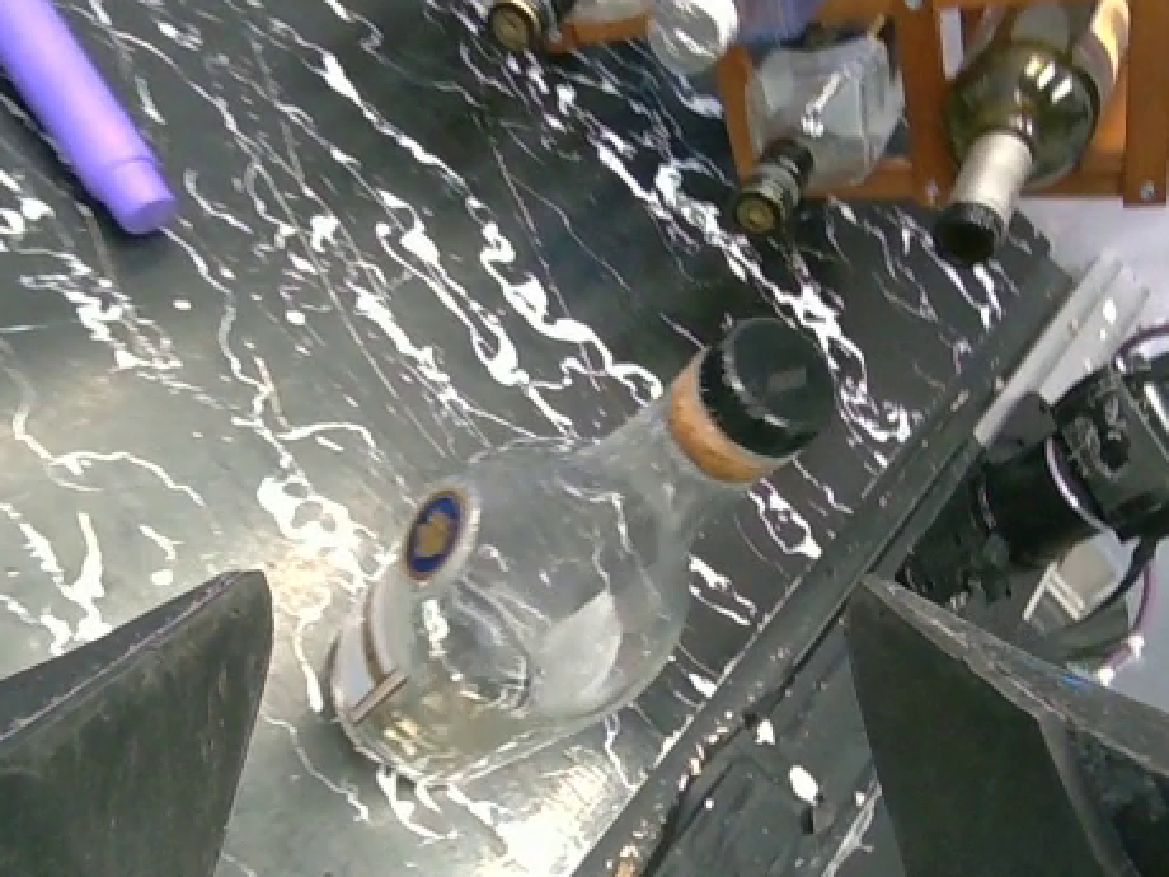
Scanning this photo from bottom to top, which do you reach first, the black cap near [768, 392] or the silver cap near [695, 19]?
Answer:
The black cap.
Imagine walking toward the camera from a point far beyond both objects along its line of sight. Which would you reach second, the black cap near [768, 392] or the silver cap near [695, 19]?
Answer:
The black cap.
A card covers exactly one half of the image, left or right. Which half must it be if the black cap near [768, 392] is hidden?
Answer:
Right.
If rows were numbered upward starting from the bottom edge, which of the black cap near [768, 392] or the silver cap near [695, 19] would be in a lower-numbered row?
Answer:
The black cap.
